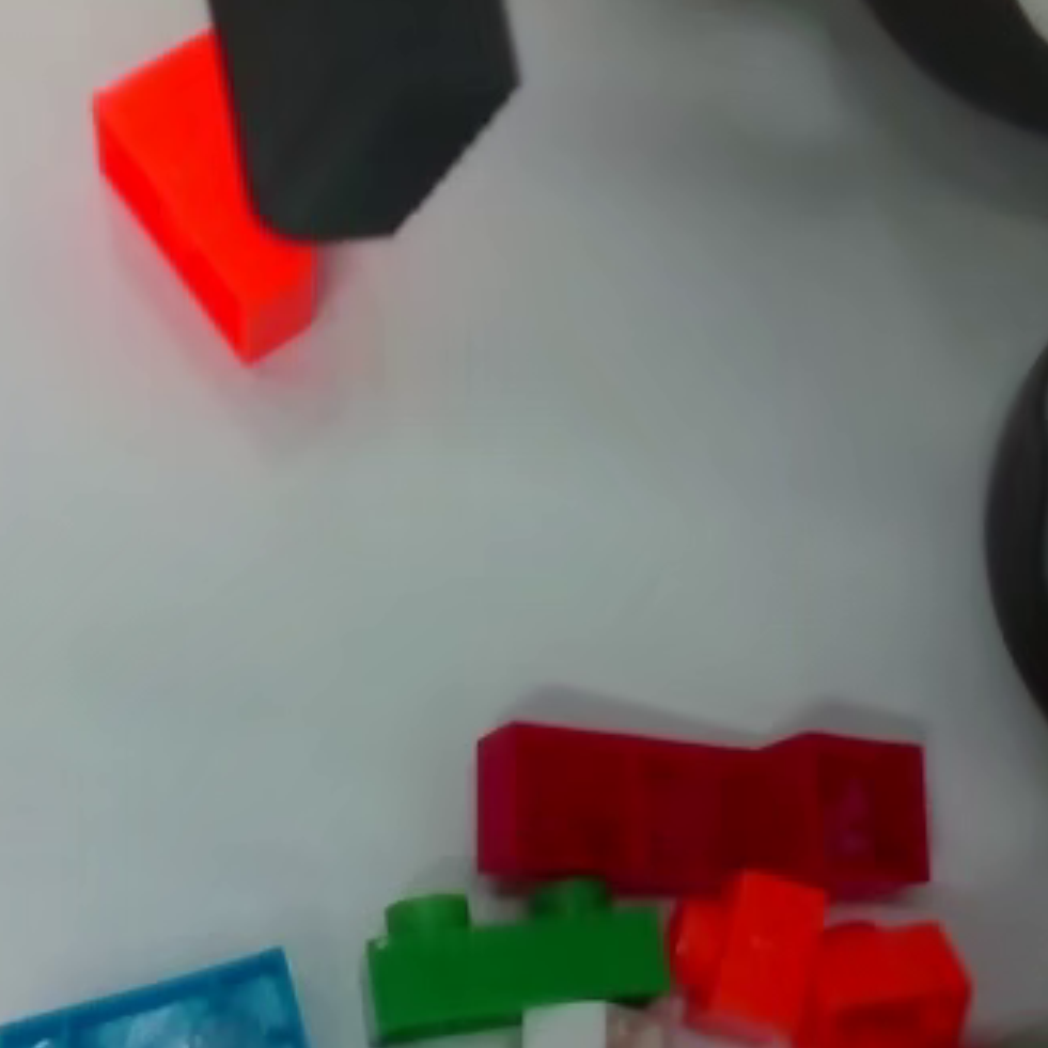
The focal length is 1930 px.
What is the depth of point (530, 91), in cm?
24.0
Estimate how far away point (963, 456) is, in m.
0.232
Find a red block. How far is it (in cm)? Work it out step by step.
Location: (165, 123)
Edges: (141, 67), (273, 349)
Apparent span = √((273 - 141)² + (349 - 67)²) = 311 px
True span ≈ 3.4 cm
Depth = focal length × true span / apparent span = 1930 × 3.4 / 311 = 21.1 cm
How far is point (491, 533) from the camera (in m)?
0.224
